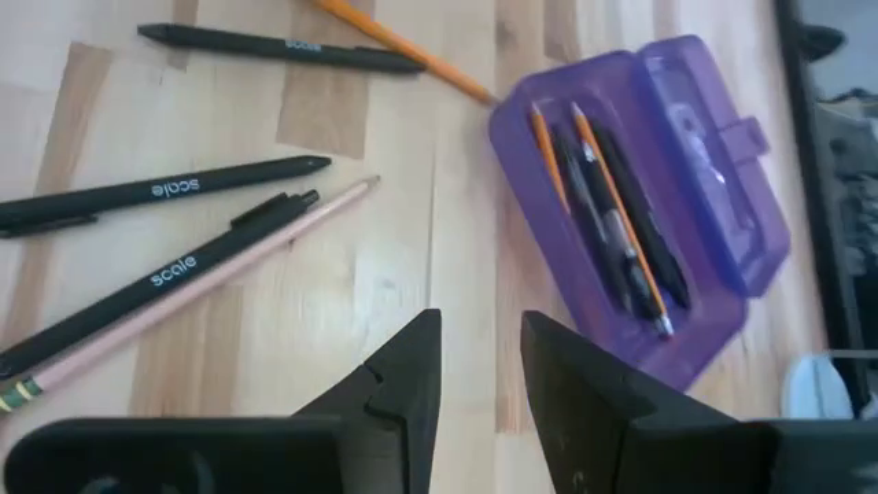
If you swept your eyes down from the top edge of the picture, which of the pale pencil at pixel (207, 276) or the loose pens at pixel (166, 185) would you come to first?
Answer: the loose pens
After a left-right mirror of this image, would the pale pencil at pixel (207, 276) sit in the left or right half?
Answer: right
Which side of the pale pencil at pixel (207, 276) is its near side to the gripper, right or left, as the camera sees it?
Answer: right
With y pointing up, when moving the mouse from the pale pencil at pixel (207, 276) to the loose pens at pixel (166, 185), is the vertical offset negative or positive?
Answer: positive
